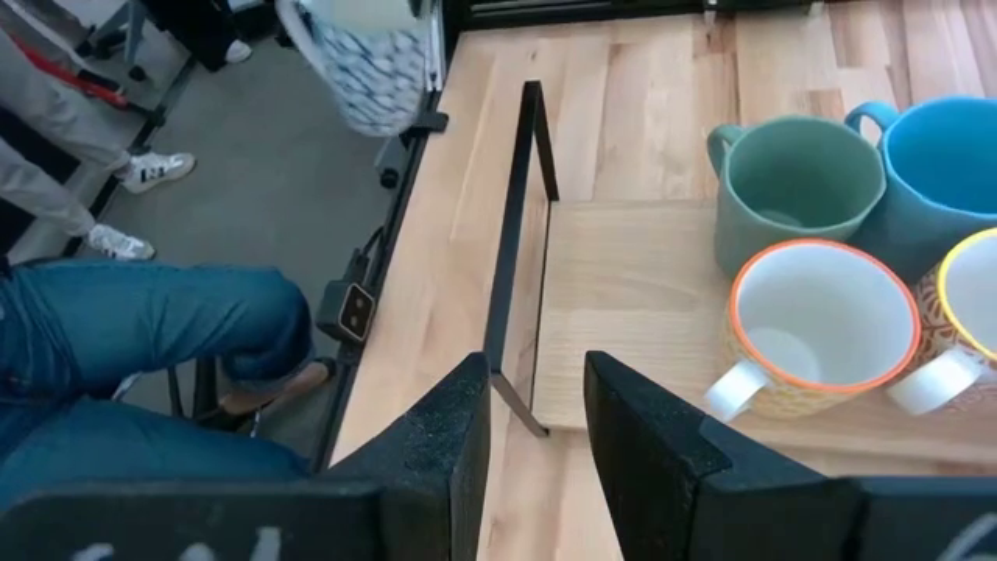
In the photo, is the yellow-rimmed white mug at <954, 376> further right or further left than the teal green mug at <798, 165>?
Right
Say right or left: where is the blue mug at <937, 208> relative to the gripper jaws in the photo?
Right
Suppose the gripper extends 16 centimetres forward. Do the fingertips end up short of the point level with the yellow-rimmed white mug at <954, 376>? Yes or no?
No
Does a forward move of 10 centimetres take the gripper's fingertips past the blue mug at <937, 208>? Yes or no?
No
